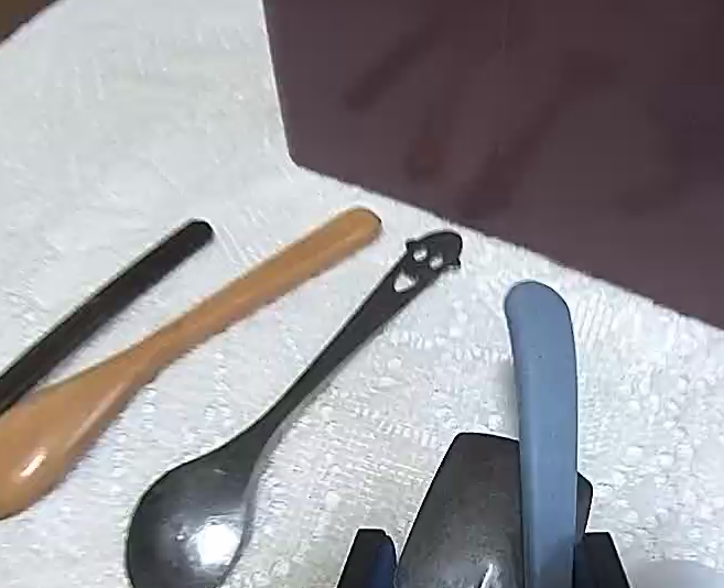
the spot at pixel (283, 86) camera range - 22.2 cm
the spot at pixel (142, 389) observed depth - 18.0 cm
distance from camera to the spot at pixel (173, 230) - 22.4 cm
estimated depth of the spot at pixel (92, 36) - 35.6 cm
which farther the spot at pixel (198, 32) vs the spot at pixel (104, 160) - the spot at pixel (198, 32)
